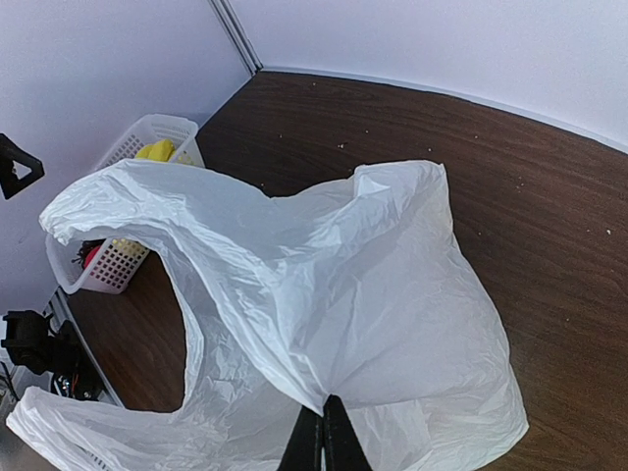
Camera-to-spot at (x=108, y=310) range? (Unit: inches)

19.5 in

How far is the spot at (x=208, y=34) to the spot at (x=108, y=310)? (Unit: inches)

25.2 in

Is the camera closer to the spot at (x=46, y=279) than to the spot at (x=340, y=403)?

no

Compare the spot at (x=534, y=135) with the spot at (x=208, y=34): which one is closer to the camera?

the spot at (x=534, y=135)

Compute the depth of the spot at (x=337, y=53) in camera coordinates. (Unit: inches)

23.8 in

